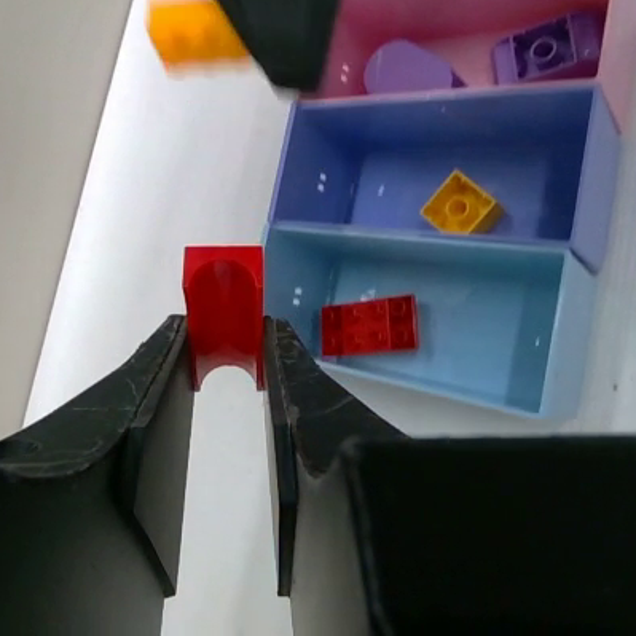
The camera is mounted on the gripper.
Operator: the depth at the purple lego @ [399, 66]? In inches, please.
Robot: 14.9 inches
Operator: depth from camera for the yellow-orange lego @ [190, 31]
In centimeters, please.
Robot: 14.6 centimeters
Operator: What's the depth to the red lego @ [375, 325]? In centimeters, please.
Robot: 36.6 centimeters
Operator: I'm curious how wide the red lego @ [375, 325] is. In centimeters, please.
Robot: 3.0 centimeters
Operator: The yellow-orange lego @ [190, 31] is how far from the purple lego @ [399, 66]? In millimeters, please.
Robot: 263 millimeters
